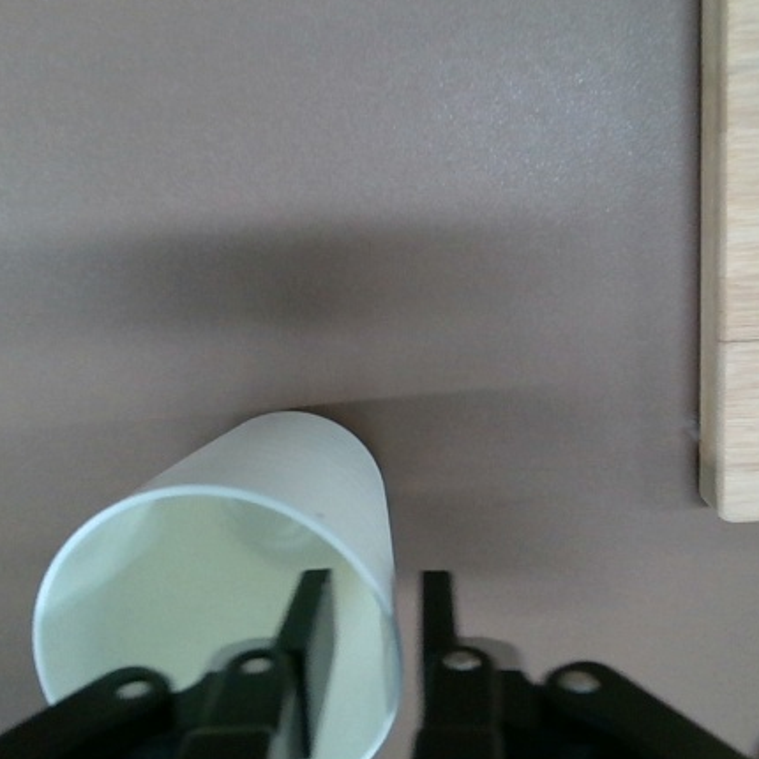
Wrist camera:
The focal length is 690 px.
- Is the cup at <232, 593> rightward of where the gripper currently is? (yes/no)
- no
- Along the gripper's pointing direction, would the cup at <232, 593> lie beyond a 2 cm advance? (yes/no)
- yes
